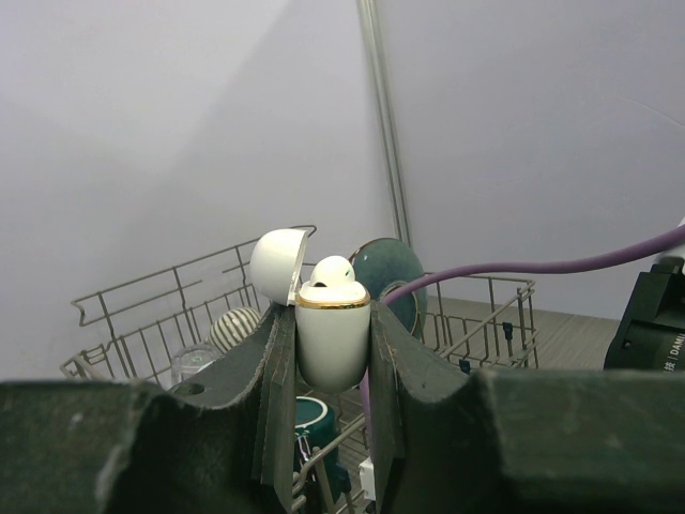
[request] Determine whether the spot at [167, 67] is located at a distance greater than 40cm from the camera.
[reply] yes
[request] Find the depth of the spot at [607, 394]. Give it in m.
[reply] Estimated at 0.034m.
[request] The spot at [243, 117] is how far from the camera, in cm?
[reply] The camera is 78.7cm from the spot at [243, 117].
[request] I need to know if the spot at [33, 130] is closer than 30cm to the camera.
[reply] no
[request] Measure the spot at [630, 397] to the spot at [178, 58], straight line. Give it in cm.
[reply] Looks like 81.7cm.
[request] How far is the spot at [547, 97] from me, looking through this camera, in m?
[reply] Looks like 0.747m.
